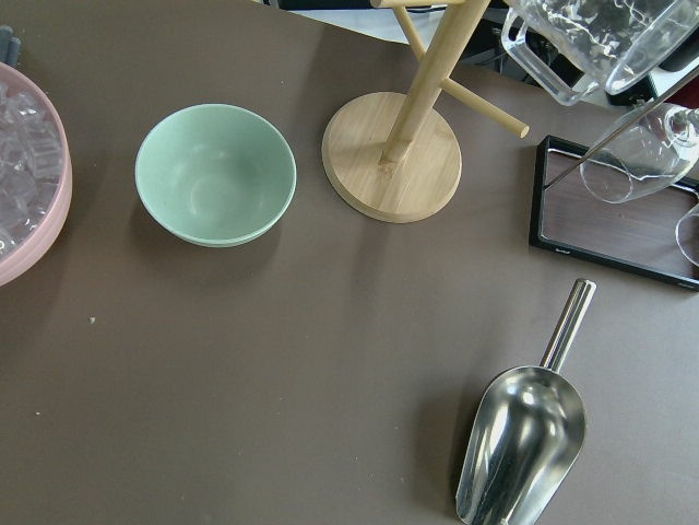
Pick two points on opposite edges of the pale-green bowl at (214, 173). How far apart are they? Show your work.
Actual size: about 13.4 cm
Edges: (134, 175), (296, 175)
Size in the image = 296 - 134 = 162 px
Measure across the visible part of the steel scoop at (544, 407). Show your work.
Actual size: about 9.1 cm
Edges: (485, 390), (586, 420)
Size in the image = sqrt((586 - 485)^2 + (420 - 390)^2) = 105 px
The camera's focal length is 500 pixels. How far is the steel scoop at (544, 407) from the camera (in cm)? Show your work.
Depth = focal length * actual size / size in the image = 500 * 9.1 / 105 = 43.3 cm
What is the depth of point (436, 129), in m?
0.545
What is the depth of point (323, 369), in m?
0.453
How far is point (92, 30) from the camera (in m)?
0.519
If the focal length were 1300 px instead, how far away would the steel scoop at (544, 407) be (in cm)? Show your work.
Depth = focal length * actual size / size in the image = 1300 * 9.1 / 105 = 112.7 cm
